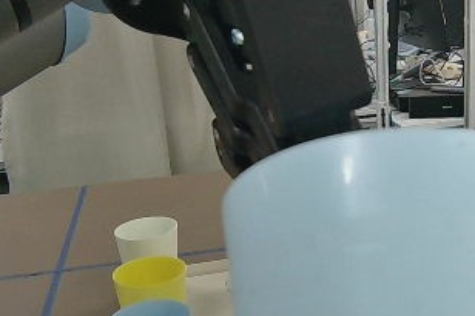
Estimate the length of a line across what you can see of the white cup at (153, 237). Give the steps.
Actual span ≈ 7.1 cm
Endpoints: (117, 242), (176, 234)
Apparent span = √((176 − 117)² + (242 − 234)²) = 60 px
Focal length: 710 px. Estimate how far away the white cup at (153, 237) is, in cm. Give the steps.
Distance = focal length × actual span / apparent span = 710 × 7.1 / 60 = 84.0 cm
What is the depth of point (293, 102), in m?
0.20
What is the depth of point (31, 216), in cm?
120.2
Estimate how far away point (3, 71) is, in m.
0.48
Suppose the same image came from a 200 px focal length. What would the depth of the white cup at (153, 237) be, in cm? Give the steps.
Distance = focal length × actual span / apparent span = 200 × 7.1 / 60 = 23.7 cm
